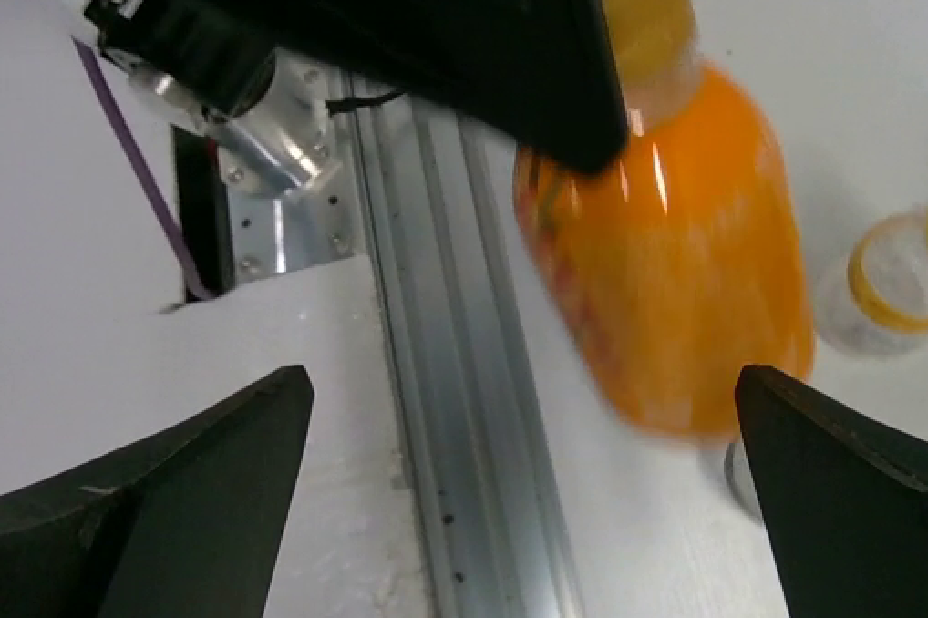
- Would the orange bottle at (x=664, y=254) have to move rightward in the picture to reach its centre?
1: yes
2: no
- 2
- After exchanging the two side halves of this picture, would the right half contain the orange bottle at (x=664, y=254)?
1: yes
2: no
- 2
